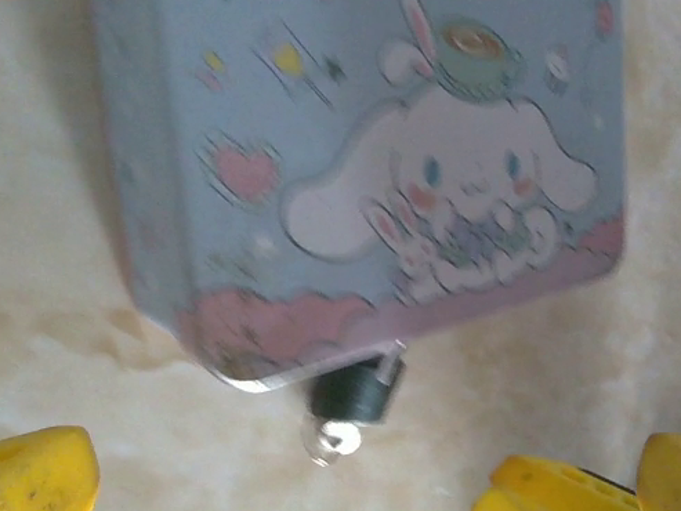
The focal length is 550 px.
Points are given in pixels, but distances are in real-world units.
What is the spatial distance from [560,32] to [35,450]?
0.18 m

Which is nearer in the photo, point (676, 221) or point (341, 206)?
point (341, 206)

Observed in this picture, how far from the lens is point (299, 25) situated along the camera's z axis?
0.13m

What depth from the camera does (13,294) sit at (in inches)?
6.44

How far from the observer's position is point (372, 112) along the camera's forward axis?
140mm

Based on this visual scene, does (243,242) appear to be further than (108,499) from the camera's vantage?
No

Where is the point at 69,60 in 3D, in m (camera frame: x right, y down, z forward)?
(-0.082, -0.059, 0.168)

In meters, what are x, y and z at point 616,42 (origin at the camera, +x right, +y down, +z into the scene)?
(0.104, -0.080, 0.200)

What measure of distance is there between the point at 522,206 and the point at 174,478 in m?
0.15

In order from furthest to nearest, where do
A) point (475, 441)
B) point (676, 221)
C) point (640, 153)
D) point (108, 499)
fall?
1. point (676, 221)
2. point (640, 153)
3. point (475, 441)
4. point (108, 499)

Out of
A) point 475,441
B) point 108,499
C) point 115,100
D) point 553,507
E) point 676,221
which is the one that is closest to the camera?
point 115,100

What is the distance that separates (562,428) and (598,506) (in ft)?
0.42

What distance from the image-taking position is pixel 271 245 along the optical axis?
0.415 ft

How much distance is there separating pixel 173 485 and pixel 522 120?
17.3 centimetres

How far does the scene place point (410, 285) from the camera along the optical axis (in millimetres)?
151

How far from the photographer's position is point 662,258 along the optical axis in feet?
1.24

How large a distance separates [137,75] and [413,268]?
0.09 metres

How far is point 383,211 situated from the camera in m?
0.14

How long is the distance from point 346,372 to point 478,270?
0.07 metres

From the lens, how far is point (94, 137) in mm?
173

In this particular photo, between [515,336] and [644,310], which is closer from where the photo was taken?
[515,336]

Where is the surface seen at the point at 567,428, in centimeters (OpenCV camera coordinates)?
(13.9, 10.6, 32.5)

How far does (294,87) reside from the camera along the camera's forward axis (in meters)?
0.13
